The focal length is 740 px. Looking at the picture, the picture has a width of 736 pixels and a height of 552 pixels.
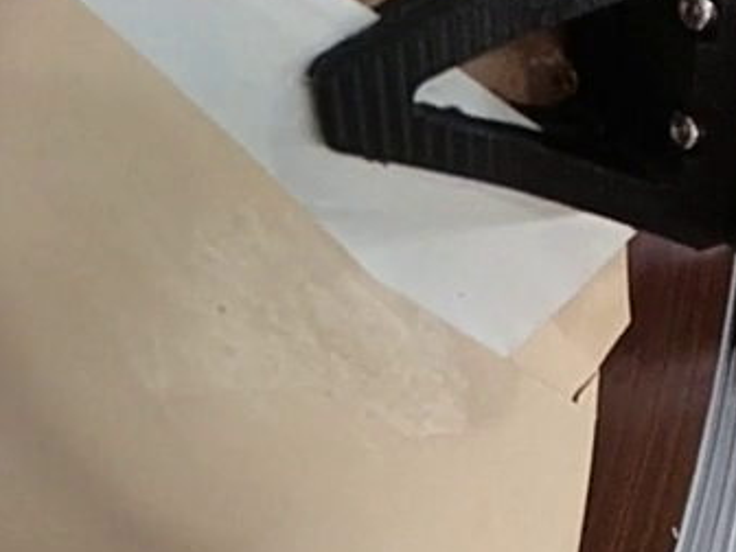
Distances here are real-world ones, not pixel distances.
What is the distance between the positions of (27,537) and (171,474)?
0.02 meters

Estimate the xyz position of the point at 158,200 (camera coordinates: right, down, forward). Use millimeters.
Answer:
(-31, -12, 108)

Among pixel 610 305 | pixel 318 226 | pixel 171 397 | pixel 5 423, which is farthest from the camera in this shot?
pixel 610 305

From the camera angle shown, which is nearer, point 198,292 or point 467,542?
point 198,292

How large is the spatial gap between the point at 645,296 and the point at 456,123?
0.19 metres

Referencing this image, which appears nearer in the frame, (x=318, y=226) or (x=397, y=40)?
(x=397, y=40)

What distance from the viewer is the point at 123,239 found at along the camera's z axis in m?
0.10

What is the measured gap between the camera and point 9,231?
88 millimetres

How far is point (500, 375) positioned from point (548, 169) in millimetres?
67

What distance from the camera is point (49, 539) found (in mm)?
85

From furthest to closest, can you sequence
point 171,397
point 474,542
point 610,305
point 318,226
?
1. point 610,305
2. point 474,542
3. point 318,226
4. point 171,397

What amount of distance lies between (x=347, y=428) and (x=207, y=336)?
0.03m

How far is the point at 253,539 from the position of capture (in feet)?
0.36

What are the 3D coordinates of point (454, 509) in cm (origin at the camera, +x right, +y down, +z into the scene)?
(1.9, 4.9, 15.2)

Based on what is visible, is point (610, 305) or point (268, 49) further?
point (610, 305)

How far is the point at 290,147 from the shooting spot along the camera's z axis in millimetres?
125

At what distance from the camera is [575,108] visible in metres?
0.14

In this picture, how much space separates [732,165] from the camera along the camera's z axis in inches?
4.75

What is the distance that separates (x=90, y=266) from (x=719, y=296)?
37.2 centimetres

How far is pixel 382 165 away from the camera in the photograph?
130 mm

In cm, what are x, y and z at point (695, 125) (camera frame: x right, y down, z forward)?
(5.6, -2.5, 11.6)

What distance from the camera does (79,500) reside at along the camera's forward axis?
0.293ft

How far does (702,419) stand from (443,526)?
0.735ft
